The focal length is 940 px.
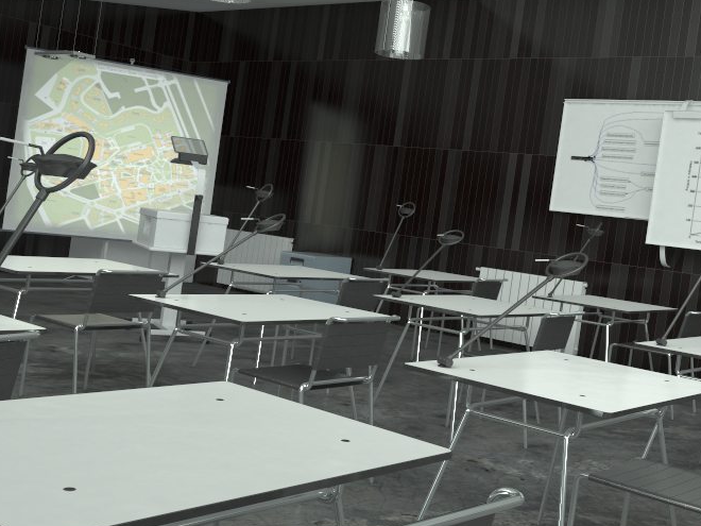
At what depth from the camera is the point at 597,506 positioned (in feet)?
12.8

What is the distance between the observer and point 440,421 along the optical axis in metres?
5.18

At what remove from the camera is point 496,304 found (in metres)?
5.30

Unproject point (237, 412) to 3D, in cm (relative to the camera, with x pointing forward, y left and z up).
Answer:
(202, 24, -31)

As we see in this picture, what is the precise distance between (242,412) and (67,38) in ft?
30.1

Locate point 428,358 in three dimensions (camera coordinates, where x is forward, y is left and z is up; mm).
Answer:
(7355, -610, -742)

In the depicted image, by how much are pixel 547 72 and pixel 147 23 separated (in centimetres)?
507

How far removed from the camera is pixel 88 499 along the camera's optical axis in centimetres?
140

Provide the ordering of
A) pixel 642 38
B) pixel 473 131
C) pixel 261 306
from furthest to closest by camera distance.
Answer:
1. pixel 473 131
2. pixel 642 38
3. pixel 261 306

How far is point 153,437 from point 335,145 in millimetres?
8304

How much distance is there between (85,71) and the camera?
9.51m

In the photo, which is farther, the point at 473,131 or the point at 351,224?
the point at 351,224

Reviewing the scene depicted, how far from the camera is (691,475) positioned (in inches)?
113

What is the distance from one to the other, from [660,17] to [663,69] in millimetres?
451

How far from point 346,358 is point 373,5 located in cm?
674

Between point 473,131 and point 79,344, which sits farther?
point 473,131

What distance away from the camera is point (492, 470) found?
4.29 m

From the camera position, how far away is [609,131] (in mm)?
7817

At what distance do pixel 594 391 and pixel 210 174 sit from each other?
7805 millimetres

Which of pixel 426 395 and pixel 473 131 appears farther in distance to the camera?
pixel 473 131

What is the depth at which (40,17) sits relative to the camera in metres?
10.1

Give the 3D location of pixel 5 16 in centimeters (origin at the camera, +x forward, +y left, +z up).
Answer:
(977, 351, 252)

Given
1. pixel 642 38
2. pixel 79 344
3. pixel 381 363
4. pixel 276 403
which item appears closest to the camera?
pixel 276 403
